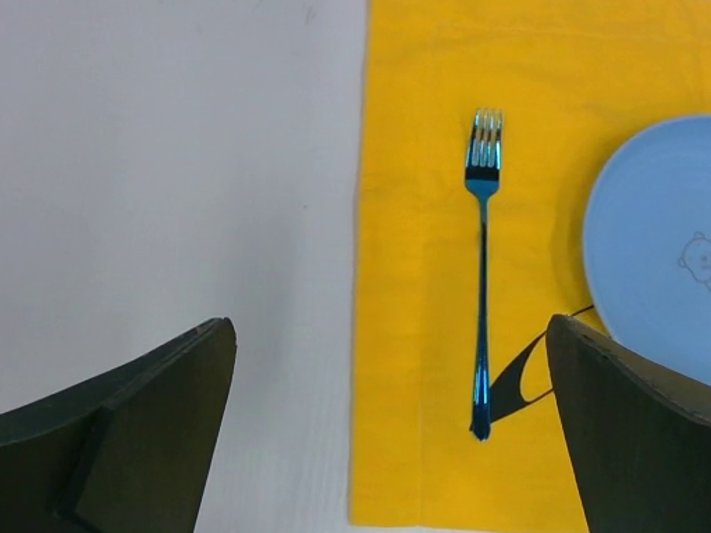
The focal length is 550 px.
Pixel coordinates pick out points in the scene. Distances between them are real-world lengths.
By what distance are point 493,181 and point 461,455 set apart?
179mm

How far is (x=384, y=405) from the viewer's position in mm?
332

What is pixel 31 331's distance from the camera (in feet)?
1.116

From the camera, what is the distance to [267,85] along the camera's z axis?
380 mm

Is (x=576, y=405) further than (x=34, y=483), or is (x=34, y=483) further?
(x=576, y=405)

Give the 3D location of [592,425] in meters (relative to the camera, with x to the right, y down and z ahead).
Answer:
(0.051, 0.034, 0.114)

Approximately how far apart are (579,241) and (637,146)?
7.6 cm

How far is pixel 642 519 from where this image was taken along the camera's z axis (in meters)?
0.091

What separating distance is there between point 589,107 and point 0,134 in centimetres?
40.4

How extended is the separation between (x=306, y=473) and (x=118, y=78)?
29.1 cm

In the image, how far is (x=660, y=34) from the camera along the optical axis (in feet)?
1.301

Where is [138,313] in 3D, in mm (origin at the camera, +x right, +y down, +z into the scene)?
(-134, 29, 343)

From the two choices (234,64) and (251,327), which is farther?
(234,64)

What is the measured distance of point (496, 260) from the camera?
0.354 meters

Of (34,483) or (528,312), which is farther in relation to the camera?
(528,312)

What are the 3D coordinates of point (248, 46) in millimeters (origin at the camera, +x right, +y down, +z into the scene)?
(-76, -156, 387)

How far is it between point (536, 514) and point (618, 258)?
0.560ft

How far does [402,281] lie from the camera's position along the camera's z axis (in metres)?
0.350

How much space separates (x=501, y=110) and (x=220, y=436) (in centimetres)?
28.5

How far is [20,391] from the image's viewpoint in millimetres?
332

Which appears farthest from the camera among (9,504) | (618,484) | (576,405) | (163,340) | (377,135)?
(377,135)

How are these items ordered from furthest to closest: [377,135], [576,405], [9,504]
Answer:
[377,135], [576,405], [9,504]

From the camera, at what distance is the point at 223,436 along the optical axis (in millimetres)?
329
